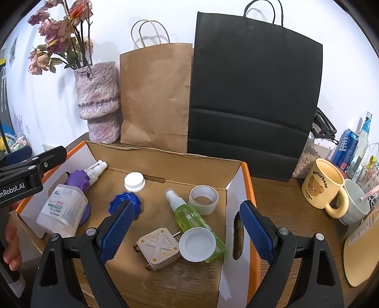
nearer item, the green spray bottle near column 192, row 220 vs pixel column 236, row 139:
green spray bottle near column 192, row 220
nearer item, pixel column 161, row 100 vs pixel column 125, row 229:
pixel column 125, row 229
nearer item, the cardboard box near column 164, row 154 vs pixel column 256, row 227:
pixel column 256, row 227
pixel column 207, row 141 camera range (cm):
28
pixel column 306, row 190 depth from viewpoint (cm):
23
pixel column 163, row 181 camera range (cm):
27
